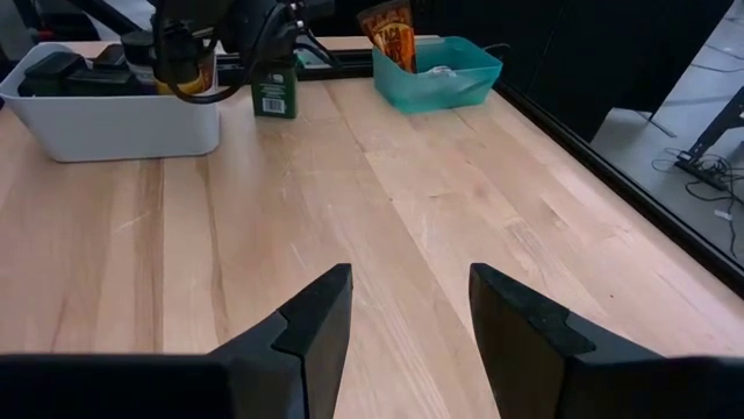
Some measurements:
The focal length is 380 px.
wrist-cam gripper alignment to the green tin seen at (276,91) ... 14.0 centimetres left, then 3.1 centimetres up.
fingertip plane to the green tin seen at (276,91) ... 41.3 centimetres.
